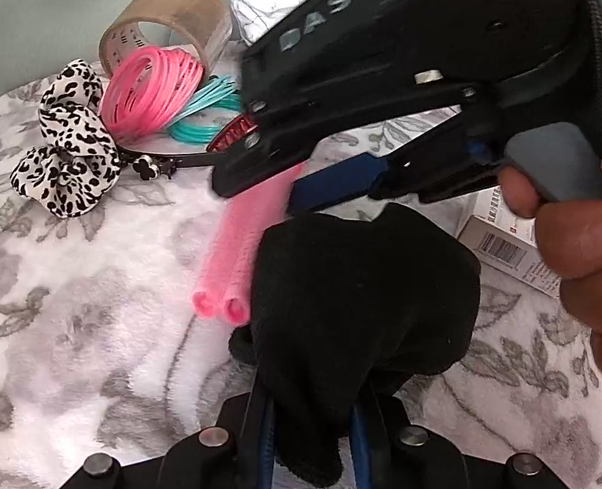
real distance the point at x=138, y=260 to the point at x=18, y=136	19 centimetres.
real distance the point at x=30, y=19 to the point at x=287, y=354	37 centimetres.
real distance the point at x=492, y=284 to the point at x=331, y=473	13 centimetres.
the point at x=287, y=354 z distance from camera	10 centimetres.
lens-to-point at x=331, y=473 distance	10 centimetres.
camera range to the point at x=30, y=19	23 centimetres.
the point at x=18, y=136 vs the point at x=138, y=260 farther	The point at x=18, y=136.
